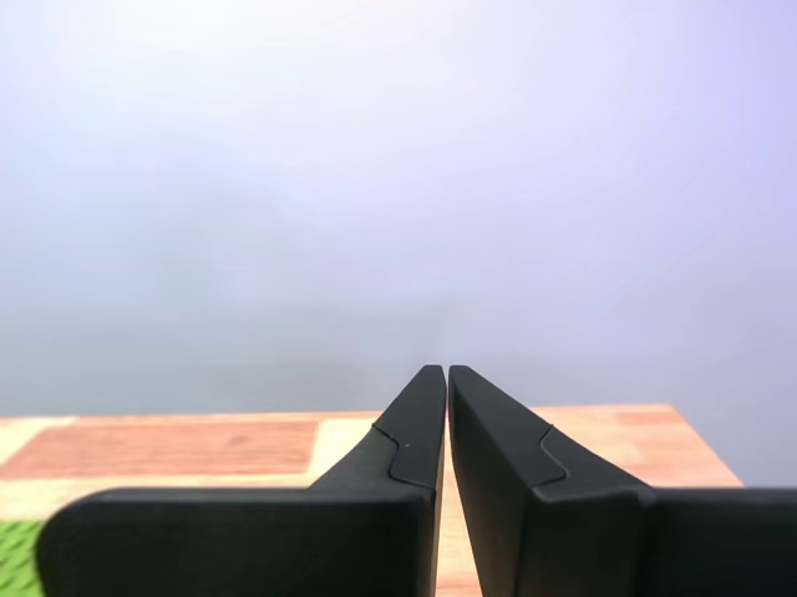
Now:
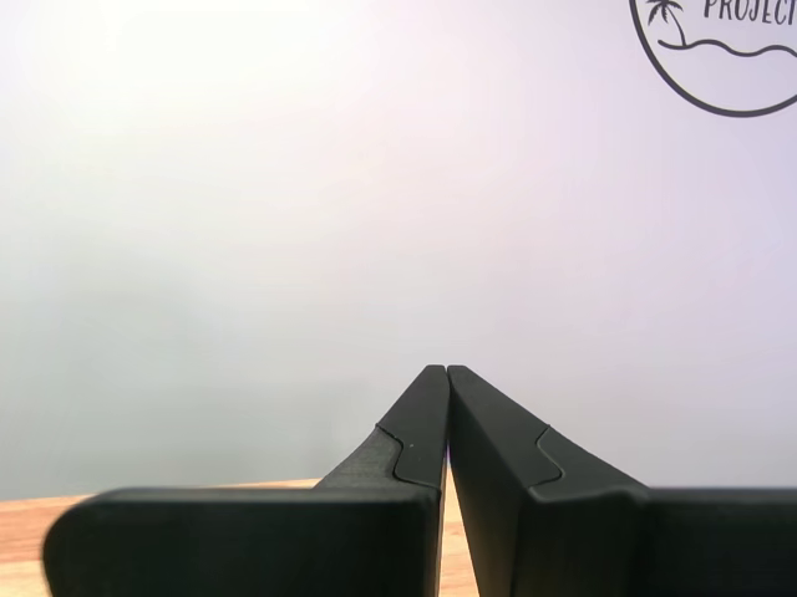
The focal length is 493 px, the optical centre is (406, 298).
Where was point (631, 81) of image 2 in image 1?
out of view
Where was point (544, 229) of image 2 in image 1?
[679, 128]
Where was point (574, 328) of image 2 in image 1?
[704, 245]
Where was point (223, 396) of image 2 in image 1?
[326, 310]
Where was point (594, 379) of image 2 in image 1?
[722, 302]
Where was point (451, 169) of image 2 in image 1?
[570, 60]
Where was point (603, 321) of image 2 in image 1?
[741, 236]
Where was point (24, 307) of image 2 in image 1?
[143, 226]
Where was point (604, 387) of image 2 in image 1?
[733, 310]
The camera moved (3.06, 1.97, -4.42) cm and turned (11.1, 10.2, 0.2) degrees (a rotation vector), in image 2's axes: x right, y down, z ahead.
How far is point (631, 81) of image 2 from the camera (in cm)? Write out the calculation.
Same point in image 1: out of view, so can't triangulate
Depth by eye ≈ 98.2 cm
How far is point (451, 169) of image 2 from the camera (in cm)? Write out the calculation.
Same point in image 1: (570, 60)
Lens distortion: small
With the camera's turn undone = (570, 60) rotated by (-11.1, -10.2, -0.2) degrees = (469, 176)
Parallax in x = 469 - 451 = 18 px
Pixels from centre = 469 - 406 = 63 px
Depth = (focal length · move right - pixels from centre · move ahead) / parallax = (493 · 3.06 - 63 · (-4.42)) / 18 = (1508.58 - (-278.46)) / 18 = 1787.04 / 18 = 99.3 cm
